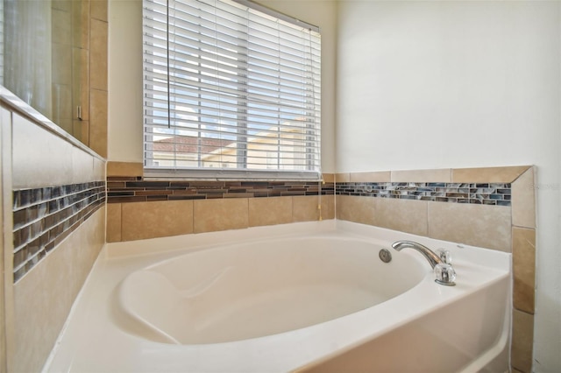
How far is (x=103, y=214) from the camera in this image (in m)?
1.17

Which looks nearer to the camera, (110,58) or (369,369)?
(369,369)

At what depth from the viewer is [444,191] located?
1208 mm

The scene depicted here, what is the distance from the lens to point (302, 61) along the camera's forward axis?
1.79m

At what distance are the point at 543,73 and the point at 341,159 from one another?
1.09m

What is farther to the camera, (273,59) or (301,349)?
(273,59)

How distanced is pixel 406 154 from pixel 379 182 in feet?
0.79

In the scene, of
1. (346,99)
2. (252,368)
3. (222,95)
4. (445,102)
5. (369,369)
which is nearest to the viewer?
(252,368)

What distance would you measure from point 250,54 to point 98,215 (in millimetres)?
1273

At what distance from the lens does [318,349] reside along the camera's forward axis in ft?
1.69

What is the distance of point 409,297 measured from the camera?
2.50 ft

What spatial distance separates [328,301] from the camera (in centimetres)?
145

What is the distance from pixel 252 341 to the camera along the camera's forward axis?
548 mm

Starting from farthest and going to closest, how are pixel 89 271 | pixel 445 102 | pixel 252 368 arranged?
pixel 445 102 → pixel 89 271 → pixel 252 368

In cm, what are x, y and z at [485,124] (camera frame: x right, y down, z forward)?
(88, -27, 106)

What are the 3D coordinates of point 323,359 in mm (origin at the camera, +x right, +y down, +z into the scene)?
(85, 347, 493)

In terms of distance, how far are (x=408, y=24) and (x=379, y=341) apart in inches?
62.0

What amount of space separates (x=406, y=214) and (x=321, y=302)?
71cm

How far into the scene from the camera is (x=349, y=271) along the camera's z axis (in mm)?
1521

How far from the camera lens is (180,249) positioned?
1.35 meters

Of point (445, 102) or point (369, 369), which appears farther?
point (445, 102)

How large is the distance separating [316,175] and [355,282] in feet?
2.53

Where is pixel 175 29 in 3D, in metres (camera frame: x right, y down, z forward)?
(-0.59, -0.88, 1.38)
